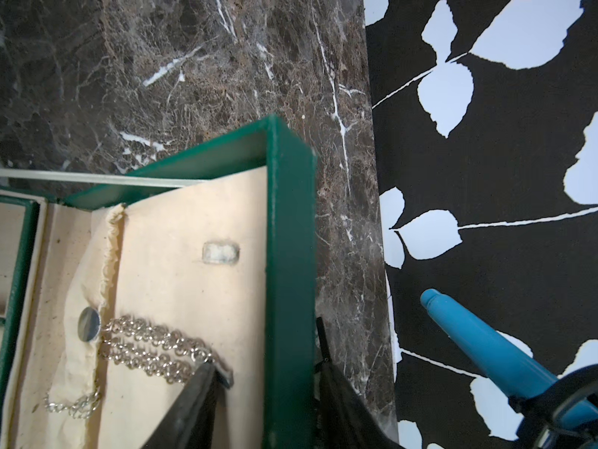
What's the fingertip-to-target distance if the target is the box near 264,144?
(A) 8cm
(B) 15cm
Answer:
A
